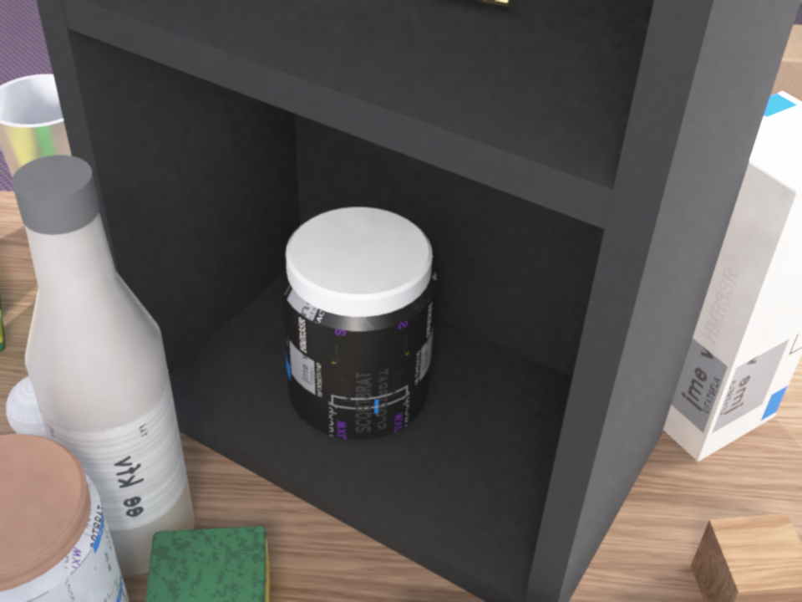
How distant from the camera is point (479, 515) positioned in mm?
529

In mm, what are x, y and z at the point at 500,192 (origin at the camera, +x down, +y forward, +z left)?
(-61, 556, -57)

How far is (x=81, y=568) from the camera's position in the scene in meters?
0.408

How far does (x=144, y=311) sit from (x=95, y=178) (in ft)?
0.276

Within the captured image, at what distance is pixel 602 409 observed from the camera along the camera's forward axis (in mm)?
382

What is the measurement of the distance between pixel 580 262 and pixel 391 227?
0.110 m

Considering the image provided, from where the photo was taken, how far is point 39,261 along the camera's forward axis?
394 millimetres

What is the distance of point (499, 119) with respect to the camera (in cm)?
35.3

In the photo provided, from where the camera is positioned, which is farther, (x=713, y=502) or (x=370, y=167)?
(x=370, y=167)

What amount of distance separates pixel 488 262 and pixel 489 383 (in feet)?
0.245

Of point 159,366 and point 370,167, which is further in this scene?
point 370,167

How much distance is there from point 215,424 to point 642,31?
1.057 feet

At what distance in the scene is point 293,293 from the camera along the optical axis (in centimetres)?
51.6

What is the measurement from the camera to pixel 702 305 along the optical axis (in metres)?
0.522

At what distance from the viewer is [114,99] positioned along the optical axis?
1.540 ft

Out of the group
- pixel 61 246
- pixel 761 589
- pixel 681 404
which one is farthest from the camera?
pixel 681 404

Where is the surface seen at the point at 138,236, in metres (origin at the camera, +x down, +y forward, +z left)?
(-0.035, 0.523, 0.140)
